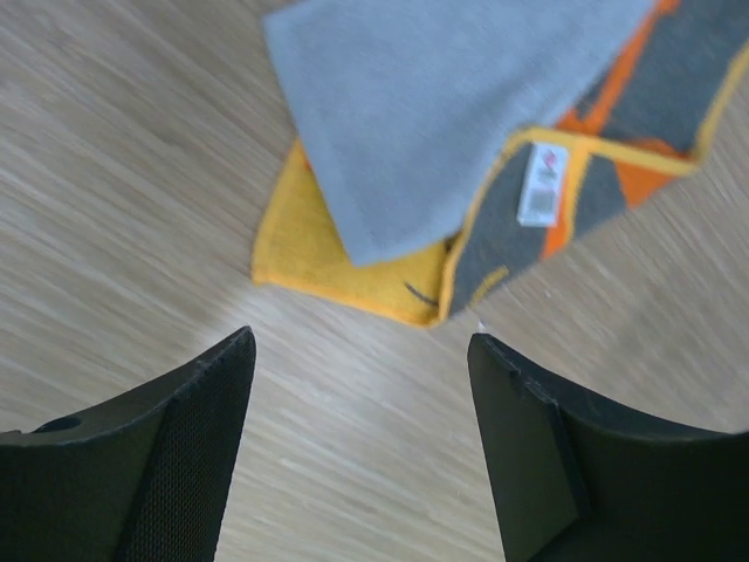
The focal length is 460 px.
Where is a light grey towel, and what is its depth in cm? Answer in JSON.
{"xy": [410, 93], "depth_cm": 23.9}
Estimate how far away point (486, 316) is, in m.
0.308
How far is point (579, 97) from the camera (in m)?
0.276
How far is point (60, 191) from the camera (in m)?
0.219
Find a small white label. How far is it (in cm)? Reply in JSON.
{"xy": [547, 164], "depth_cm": 27.4}
